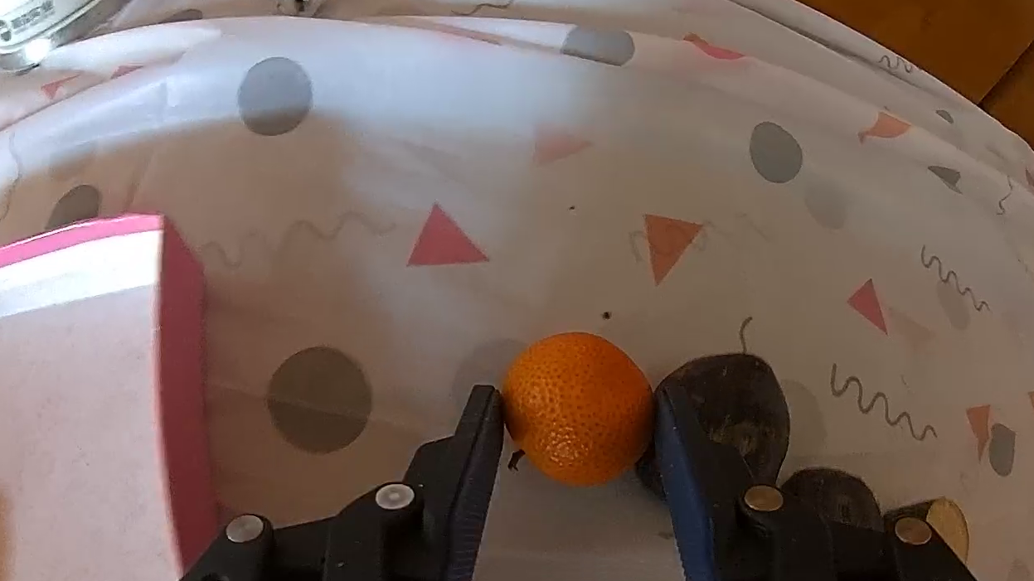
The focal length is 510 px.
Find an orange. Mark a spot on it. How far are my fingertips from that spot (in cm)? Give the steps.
Where the fingertips would meet: pixel (575, 398), depth ≈ 13.1 cm
Orange: pixel (578, 400), depth ≈ 10.9 cm
Ahead = object depth − fingertip depth = 10.9 − 13.1 = -2.2 cm
Right of the fingertips ≈ 0.1 cm
Down from the fingertips ≈ -0.5 cm
Total distance = √(ahead² + right² + down²) = √((-2.2)² + 0.1² + (-0.5)²) = 2.3 cm
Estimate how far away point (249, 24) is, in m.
0.16
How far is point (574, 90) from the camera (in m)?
0.20
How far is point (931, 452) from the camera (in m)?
0.17
